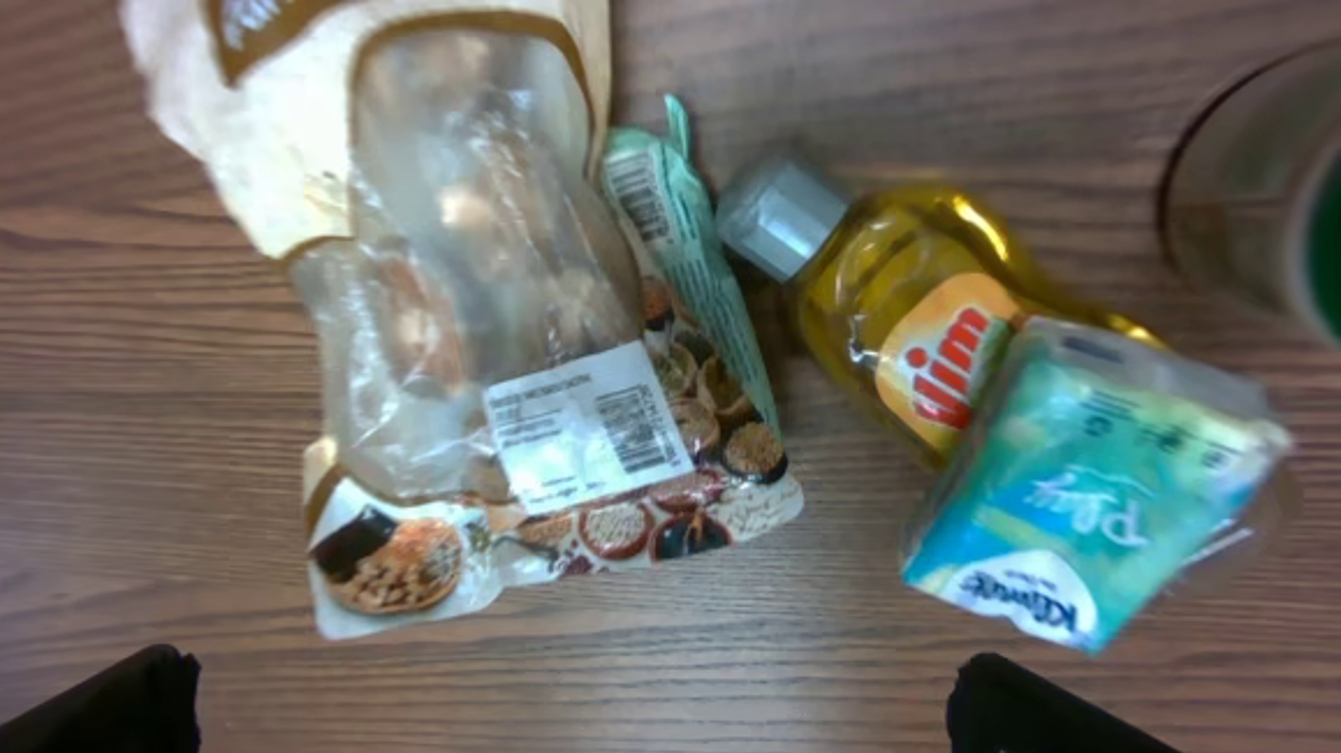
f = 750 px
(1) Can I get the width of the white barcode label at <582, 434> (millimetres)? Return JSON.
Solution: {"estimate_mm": 50}
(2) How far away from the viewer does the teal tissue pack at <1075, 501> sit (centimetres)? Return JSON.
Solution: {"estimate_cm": 17.1}
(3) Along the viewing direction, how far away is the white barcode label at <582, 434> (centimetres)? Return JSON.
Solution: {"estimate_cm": 19.6}
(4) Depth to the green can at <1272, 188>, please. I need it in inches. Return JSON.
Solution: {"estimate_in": 6.3}
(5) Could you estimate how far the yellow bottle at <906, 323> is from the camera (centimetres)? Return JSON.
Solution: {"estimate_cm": 18.7}
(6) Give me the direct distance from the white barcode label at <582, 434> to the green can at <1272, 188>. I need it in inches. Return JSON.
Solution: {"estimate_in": 6.4}
